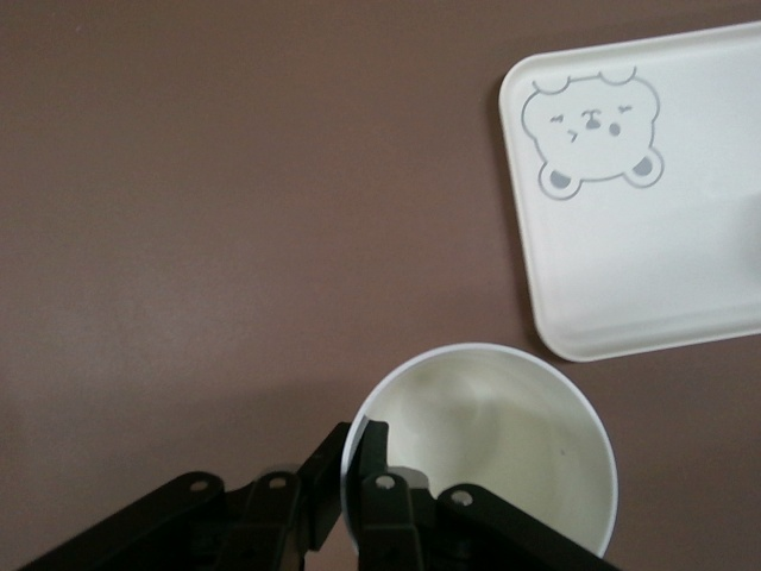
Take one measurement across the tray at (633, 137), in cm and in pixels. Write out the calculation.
Actual size ≈ 22.2 cm
Opposite edges: (626, 43), (672, 346)
Size in pixels = sqrt((672 - 626)^2 + (346 - 43)^2) = 306 px
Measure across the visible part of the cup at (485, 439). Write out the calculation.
Actual size ≈ 7.8 cm
Opposite edges: (355, 418), (613, 461)
Size in pixels = sqrt((613 - 355)^2 + (461 - 418)^2) = 262 px
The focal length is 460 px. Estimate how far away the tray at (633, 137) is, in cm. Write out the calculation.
Depth = focal length * actual size / size in pixels = 460 * 22.2 / 306 = 33.4 cm
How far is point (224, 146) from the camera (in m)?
0.337
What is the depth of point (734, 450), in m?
0.332
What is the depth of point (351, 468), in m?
0.138
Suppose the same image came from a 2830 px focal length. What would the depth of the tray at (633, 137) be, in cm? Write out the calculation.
Depth = focal length * actual size / size in pixels = 2830 * 22.2 / 306 = 205.3 cm
